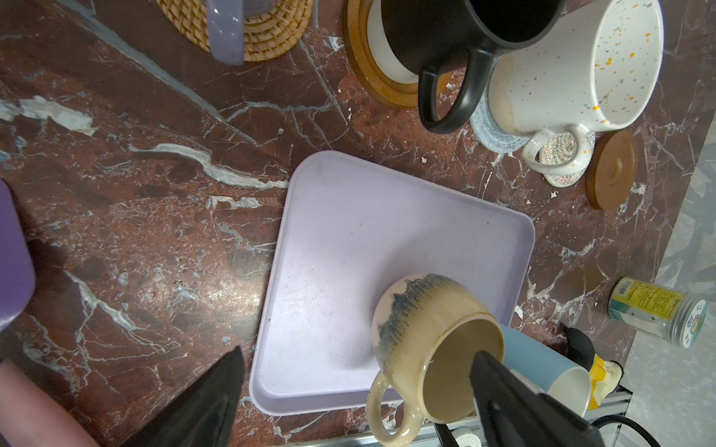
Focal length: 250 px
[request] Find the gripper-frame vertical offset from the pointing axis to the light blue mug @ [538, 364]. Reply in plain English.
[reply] It's 126 mm down.
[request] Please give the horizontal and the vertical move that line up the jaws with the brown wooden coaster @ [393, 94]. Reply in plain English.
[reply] Adjust 35 mm right and 83 mm up.
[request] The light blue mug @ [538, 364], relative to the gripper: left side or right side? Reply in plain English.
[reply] Should be right.
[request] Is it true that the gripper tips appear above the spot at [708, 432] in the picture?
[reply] Yes.
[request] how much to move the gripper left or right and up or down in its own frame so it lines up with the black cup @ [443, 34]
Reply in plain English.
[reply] Go 50 mm right and 112 mm up.
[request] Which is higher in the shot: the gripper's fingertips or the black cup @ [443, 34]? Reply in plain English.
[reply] The black cup @ [443, 34] is higher in the shot.
